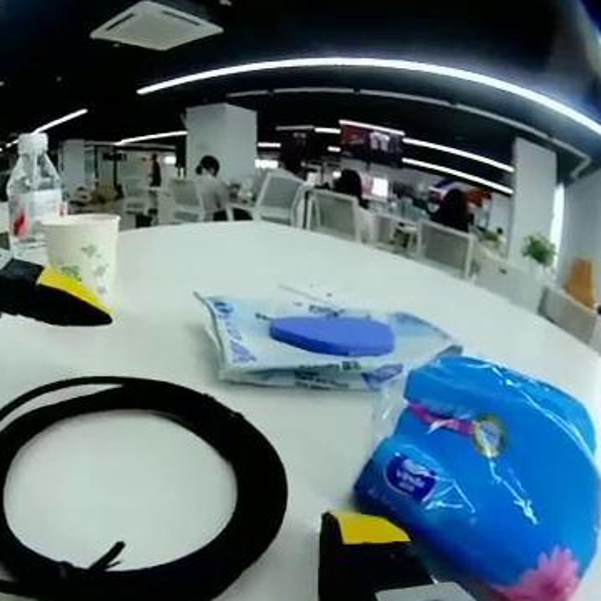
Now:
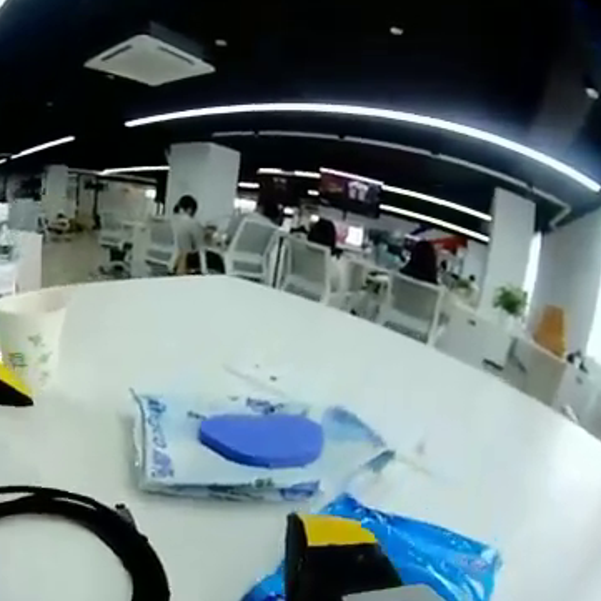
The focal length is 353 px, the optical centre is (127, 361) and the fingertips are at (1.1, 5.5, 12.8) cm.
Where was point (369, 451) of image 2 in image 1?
[439, 343]
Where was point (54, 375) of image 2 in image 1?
[111, 292]
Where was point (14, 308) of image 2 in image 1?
[63, 222]
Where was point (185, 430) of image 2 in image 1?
[256, 328]
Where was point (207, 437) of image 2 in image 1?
[281, 331]
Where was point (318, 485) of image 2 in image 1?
[401, 369]
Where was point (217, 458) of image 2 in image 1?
[294, 350]
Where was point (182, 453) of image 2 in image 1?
[258, 346]
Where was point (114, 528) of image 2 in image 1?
[204, 413]
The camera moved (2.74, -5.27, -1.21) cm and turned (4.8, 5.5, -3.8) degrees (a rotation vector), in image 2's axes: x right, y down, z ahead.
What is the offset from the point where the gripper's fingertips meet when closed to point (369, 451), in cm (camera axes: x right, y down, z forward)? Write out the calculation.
Match in image 1: (439, 343)
Lens distortion: too large to triangulate
Estimated depth ~ 22.6 cm
Right of the camera ~ 19.3 cm
Down from the camera ~ 7.1 cm
Offset = (right, down, depth) - fingertips = (19.3, 7.1, 22.6) - (1.1, 5.5, 12.8) = (18.2, 1.6, 9.8) cm
If I closed now, would that point be between the fingertips? no
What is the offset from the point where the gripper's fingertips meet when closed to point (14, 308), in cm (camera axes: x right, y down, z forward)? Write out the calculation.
Match in image 1: (63, 222)
Lens distortion: too large to triangulate
Estimated depth ~ 32.6 cm
Right of the camera ~ -10.9 cm
Down from the camera ~ -5.1 cm
Offset = (right, down, depth) - fingertips = (-10.9, -5.1, 32.6) - (1.1, 5.5, 12.8) = (-12.0, -10.6, 19.8) cm
If I closed now, would that point be between the fingertips? no
